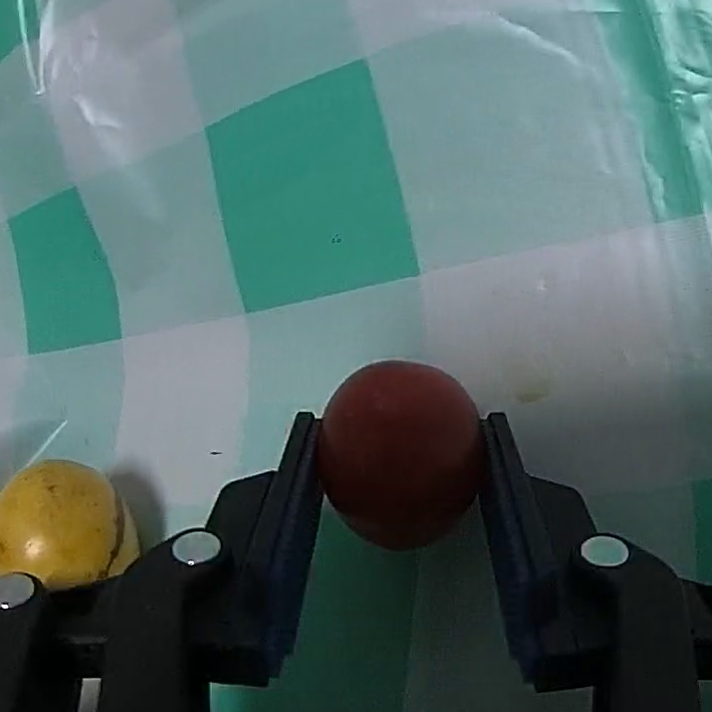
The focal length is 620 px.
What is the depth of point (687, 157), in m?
0.123
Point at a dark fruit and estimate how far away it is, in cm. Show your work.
Location: (399, 438)
Edges: (317, 454), (484, 454)
Size in the image = 484 - 317 = 167 px
True size ~ 3.0 cm
Depth = focal length * true size / size in the image = 620 * 3.0 / 167 = 11.1 cm
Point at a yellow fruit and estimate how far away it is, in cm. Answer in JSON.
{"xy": [58, 524], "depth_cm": 12.4}
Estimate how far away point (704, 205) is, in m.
0.123
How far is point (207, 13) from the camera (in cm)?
15.7
